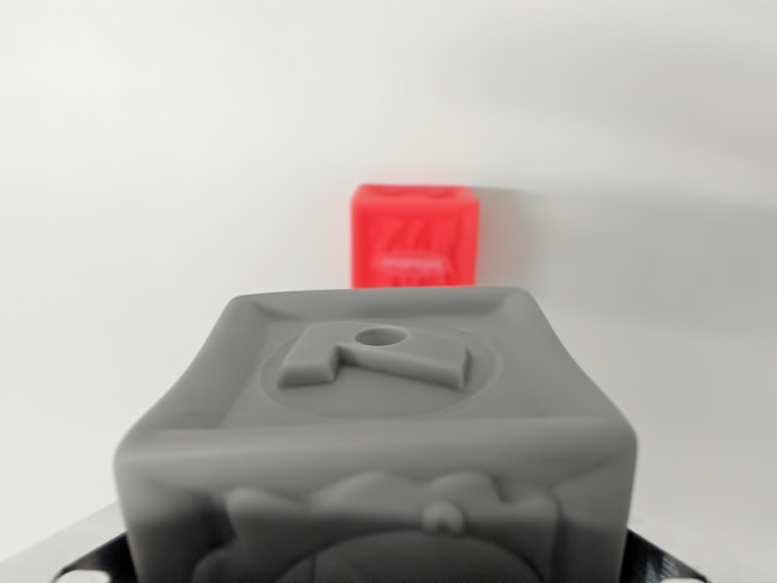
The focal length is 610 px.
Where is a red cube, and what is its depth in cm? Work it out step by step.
Location: (414, 236)
Edges: (352, 236), (476, 236)
Size in the image = 476 - 352 = 124 px
Real size ≈ 5.3 cm
Distance = focal length · real size / size in the image = 610 · 5.3 / 124 = 26.1 cm
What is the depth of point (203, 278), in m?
0.317
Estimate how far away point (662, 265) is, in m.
0.313
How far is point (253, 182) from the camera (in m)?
0.303
